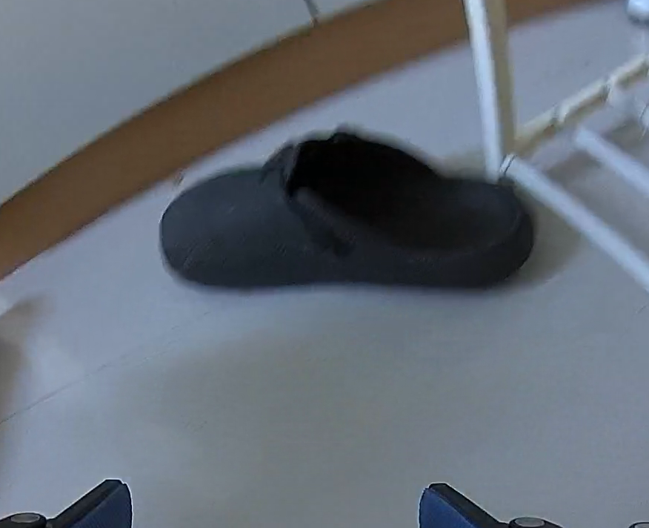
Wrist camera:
farther one between pixel [478, 406] and pixel [579, 61]:
pixel [579, 61]
farther one between pixel [301, 363] and pixel [206, 95]:
pixel [206, 95]
farther one between pixel [584, 354] and pixel [362, 260]:
pixel [362, 260]
depth at pixel [332, 472] (centimetres):
32
